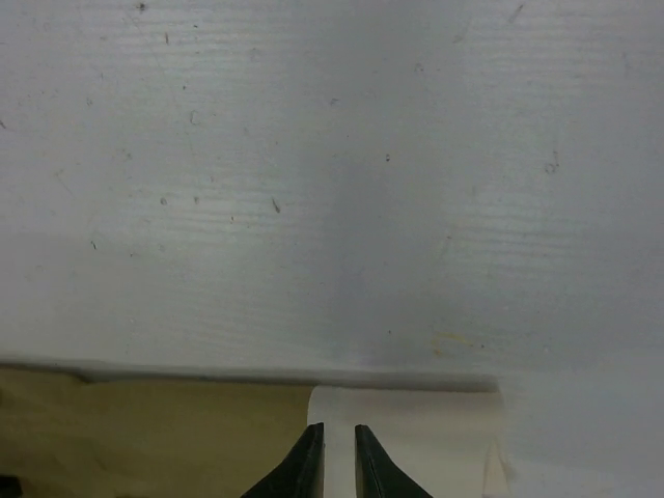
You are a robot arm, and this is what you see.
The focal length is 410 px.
Operator: What distance is the point at x=383, y=154 from the camera at? Use centimetres.
Robot: 14.4 centimetres
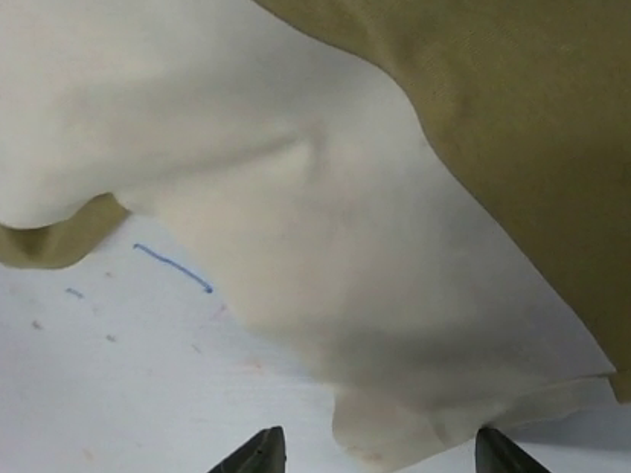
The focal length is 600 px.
Operator: What distance is the point at x=499, y=345 from the camera at? Use centimetres.
Robot: 14.1 centimetres
